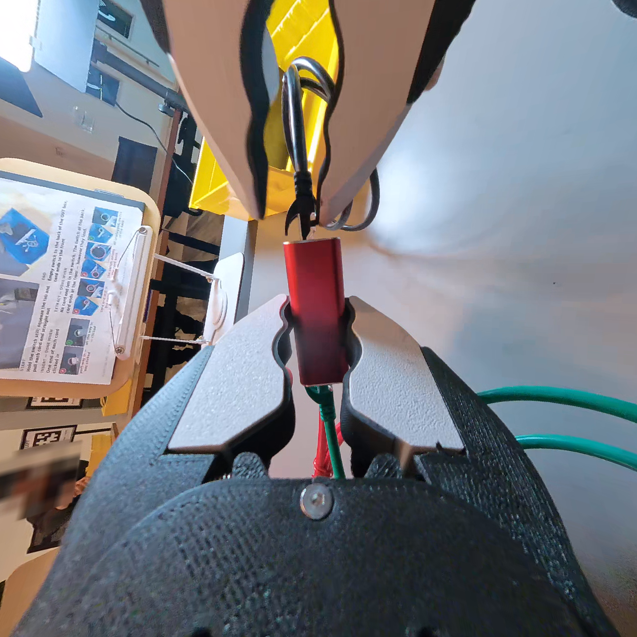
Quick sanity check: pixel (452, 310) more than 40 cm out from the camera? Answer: no
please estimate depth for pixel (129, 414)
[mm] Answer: I'd estimate 1406 mm.
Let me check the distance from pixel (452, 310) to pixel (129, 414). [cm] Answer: About 170.9 cm, straight-line.
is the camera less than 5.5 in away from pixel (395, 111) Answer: yes
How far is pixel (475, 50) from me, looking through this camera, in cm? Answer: The camera is 20.8 cm from pixel (475, 50).
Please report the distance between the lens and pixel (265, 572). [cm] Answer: The depth is 4.1 cm.
